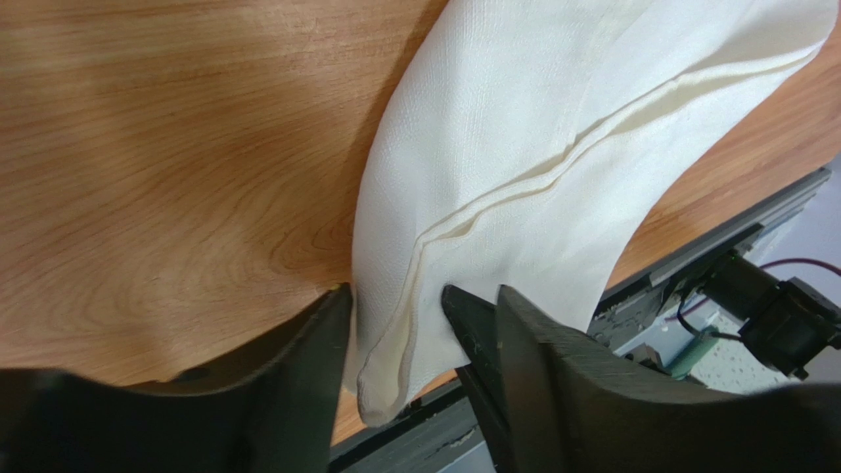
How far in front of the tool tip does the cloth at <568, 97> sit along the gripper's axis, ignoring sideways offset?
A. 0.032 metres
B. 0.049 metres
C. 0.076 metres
C.
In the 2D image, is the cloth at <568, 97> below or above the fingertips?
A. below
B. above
B.
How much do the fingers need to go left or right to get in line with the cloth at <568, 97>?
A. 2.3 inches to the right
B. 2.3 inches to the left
A.
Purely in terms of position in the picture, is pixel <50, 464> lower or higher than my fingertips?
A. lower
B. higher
A.
